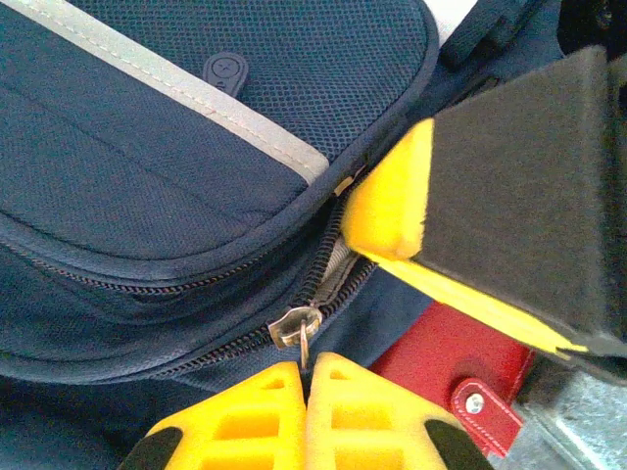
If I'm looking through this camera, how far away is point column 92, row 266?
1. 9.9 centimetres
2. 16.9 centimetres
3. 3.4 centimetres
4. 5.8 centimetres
1.
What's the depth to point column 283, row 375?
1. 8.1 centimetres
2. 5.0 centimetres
1.
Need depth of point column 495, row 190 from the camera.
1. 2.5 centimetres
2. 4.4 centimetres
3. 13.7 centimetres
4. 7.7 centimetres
4.
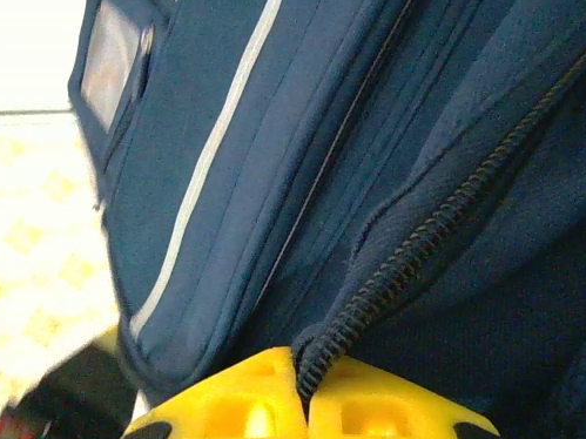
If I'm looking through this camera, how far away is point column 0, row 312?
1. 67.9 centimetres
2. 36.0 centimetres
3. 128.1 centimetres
1.
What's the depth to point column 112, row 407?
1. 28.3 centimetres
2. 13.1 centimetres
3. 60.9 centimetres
1.
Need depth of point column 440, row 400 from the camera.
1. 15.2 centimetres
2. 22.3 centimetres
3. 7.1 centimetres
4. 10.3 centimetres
3.
